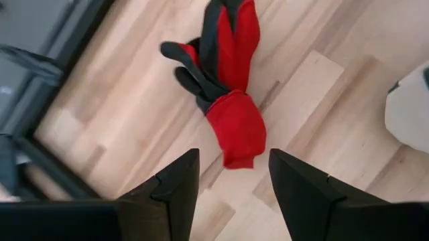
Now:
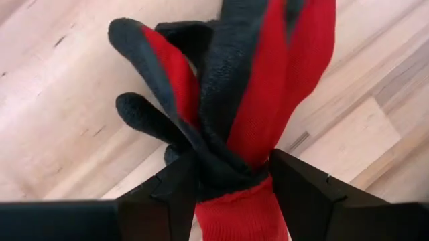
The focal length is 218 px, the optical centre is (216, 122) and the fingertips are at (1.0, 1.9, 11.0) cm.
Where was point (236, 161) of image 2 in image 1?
[221, 85]
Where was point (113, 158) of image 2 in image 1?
[176, 120]
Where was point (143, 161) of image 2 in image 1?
[190, 118]
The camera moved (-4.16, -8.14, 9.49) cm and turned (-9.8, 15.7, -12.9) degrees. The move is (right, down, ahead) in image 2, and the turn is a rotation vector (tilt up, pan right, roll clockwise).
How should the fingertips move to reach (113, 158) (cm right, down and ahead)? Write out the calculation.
In image 1: (176, 120)
Lens distortion: small
Without the rotation = (176, 120) rotated by (9.8, -15.7, 12.9) degrees = (114, 63)
Shift in y = 63 - 158 = -95 px
Pixels from centre = 63 - 122 = -59 px
Depth = (focal length · move down - pixels from centre · move ahead) / shift = (218 · (-8.14) - (-59) · 9.49) / (-95) = (-1774.52 - (-559.91)) / (-95) = -1214.61 / (-95) = 12.8 cm
Right of the camera = (x - centre x) · depth / focal length = (113 - 216) · 12.8 / 218 = -6.0 cm
Down from the camera = (y - centre y) · depth / focal length = (158 - 122) · 12.8 / 218 = 2.1 cm
Offset = (right, down, depth) - fingertips = (-6.0, 2.1, 12.8) - (1.0, 1.9, 11.0) = (-7.0, 0.2, 1.8) cm
Would closing now pinch that exact spot? no
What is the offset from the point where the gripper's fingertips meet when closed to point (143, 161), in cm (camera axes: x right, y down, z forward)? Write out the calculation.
In image 1: (190, 118)
Lens distortion: small
Without the rotation = (190, 118) rotated by (9.8, -15.7, 12.9) degrees = (131, 65)
Shift in y = 65 - 161 = -96 px
Pixels from centre = 65 - 122 = -57 px
Depth = (focal length · move down - pixels from centre · move ahead) / shift = (218 · (-8.14) - (-57) · 9.49) / (-96) = (-1774.52 - (-540.93)) / (-96) = -1233.59 / (-96) = 12.8 cm
Right of the camera = (x - centre x) · depth / focal length = (143 - 216) · 12.8 / 218 = -4.3 cm
Down from the camera = (y - centre y) · depth / focal length = (161 - 122) · 12.8 / 218 = 2.3 cm
Offset = (right, down, depth) - fingertips = (-4.3, 2.3, 12.8) - (1.0, 1.9, 11.0) = (-5.3, 0.4, 1.8) cm
Would closing now pinch that exact spot? no
